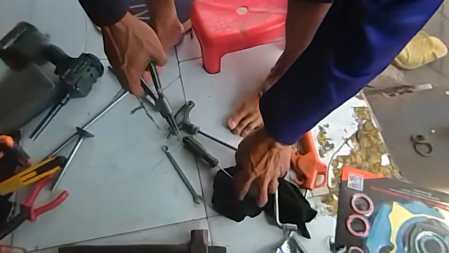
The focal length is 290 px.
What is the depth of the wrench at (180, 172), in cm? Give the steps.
Edge pixels: (162, 146), (200, 203)
Real size parallel to the image plane ~ 14.8 cm
Size in pixels = sqrt((200 - 162)**2 + (203 - 146)**2) = 69 px
Depth = focal length * real size / size in pixels = 290 * 14.8 / 69 = 62.2 cm
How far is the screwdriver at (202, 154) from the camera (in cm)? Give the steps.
Edge pixels: (182, 137), (217, 166)
Real size parallel to the image plane ~ 9.7 cm
Size in pixels = sqrt((217 - 182)**2 + (166 - 137)**2) = 45 px
Depth = focal length * real size / size in pixels = 290 * 9.7 / 45 = 62.5 cm
